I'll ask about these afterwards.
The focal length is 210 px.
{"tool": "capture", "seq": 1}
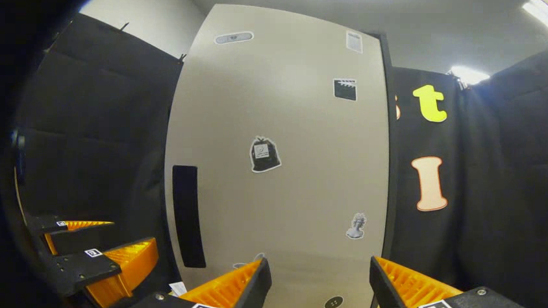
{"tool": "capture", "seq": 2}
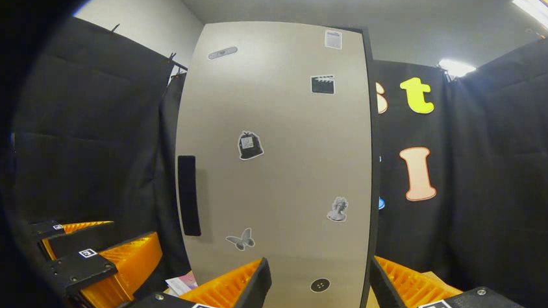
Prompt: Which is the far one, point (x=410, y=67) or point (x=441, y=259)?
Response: Point (x=410, y=67).

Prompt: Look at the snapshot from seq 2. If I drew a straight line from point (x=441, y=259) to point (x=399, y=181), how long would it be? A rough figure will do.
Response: 57cm.

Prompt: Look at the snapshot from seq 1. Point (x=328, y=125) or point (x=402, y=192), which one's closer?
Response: Point (x=328, y=125).

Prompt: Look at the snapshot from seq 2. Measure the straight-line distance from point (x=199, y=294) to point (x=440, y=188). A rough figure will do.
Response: 114cm.

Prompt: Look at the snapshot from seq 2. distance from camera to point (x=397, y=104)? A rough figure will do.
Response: 103cm.

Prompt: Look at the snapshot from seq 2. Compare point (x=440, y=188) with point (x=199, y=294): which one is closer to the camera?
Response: Point (x=199, y=294).

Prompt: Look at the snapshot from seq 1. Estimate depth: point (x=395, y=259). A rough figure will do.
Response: 72cm.

